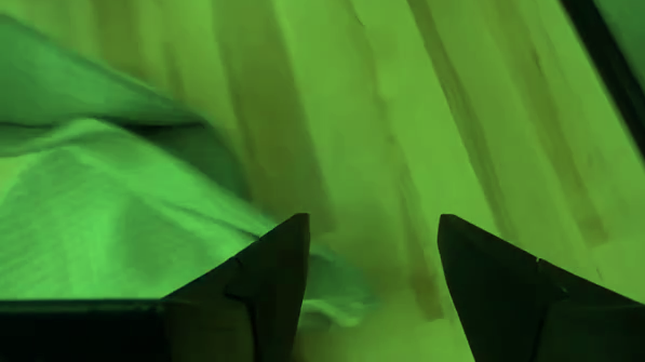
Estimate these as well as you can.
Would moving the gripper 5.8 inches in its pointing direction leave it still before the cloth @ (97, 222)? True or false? False
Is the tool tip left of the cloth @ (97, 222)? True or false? False
